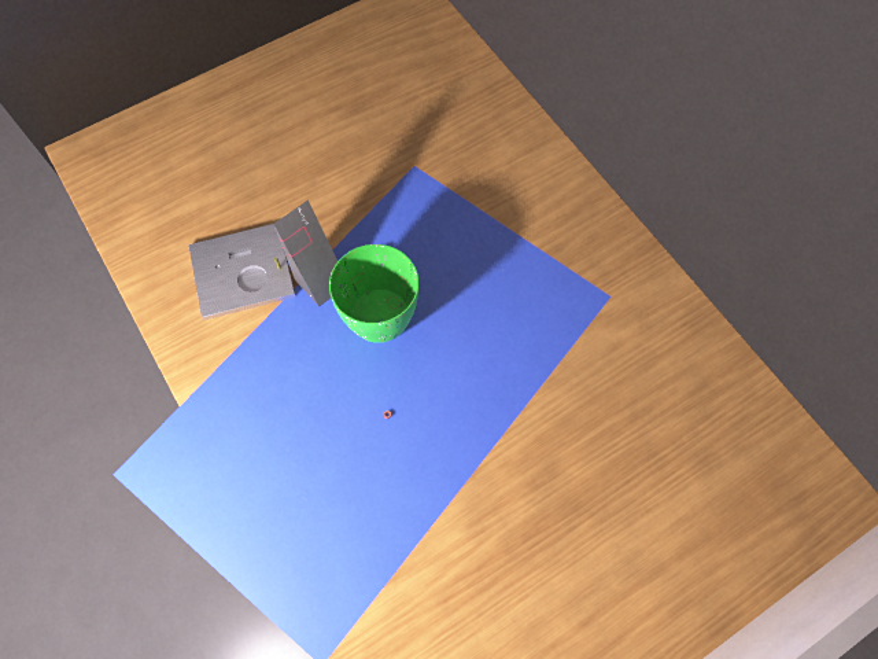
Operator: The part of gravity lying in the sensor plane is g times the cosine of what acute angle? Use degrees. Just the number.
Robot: 66
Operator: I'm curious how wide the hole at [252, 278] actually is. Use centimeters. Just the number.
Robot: 4
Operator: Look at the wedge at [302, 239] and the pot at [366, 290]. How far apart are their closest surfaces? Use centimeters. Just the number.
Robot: 3
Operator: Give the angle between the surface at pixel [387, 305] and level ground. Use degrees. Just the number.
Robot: 0
